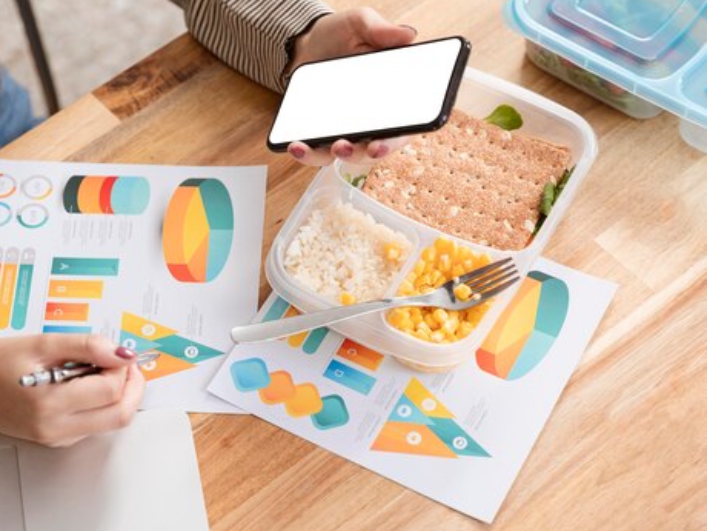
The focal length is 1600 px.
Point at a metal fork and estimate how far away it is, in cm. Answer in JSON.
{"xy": [434, 299], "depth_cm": 100.8}
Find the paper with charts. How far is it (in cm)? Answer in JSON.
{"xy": [421, 407], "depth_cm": 100.8}
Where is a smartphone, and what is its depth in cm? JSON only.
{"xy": [371, 94], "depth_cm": 103.9}
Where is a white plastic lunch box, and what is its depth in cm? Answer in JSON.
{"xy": [423, 234], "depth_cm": 104.9}
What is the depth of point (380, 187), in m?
1.07
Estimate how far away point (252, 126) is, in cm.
114.0
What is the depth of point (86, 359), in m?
0.99
